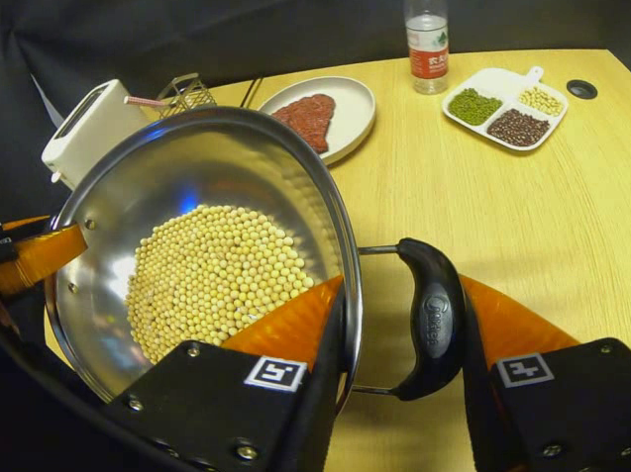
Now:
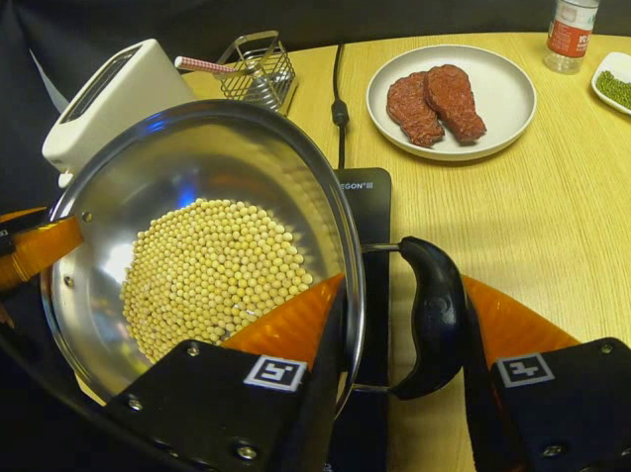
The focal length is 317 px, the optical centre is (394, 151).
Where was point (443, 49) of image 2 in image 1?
[321, 81]
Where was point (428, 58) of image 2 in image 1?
[308, 89]
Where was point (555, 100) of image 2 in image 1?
[405, 120]
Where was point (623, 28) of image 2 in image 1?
[515, 41]
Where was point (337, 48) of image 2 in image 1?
[252, 82]
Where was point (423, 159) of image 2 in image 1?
hidden
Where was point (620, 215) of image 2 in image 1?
[425, 224]
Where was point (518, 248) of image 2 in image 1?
hidden
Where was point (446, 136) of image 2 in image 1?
hidden
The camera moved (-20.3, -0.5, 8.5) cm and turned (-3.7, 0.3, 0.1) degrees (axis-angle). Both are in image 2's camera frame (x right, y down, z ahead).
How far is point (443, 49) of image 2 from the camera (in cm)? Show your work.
Match in image 1: (321, 81)
Lens distortion: too large to triangulate
Estimated depth ~ 43.4 cm
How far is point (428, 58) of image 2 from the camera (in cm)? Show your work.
Match in image 1: (308, 89)
Lens distortion: too large to triangulate
Estimated depth ~ 43.7 cm
